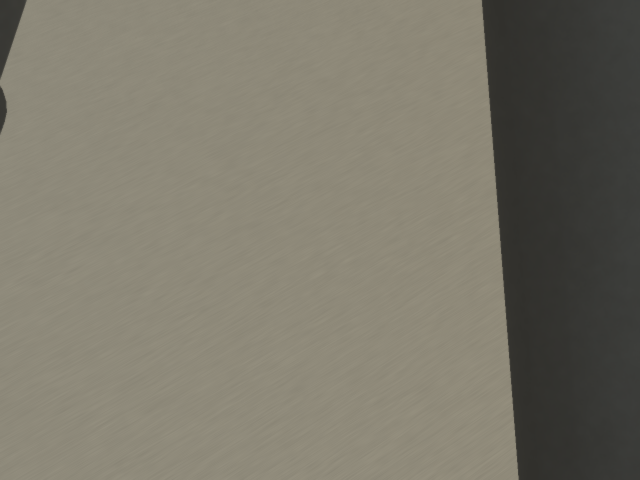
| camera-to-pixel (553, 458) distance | 0.70 m |
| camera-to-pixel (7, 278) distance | 1.58 m |
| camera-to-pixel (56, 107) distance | 1.86 m |
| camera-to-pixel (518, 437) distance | 0.71 m |
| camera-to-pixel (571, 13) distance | 0.65 m |
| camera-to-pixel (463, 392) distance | 1.42 m |
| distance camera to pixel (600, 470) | 0.69 m |
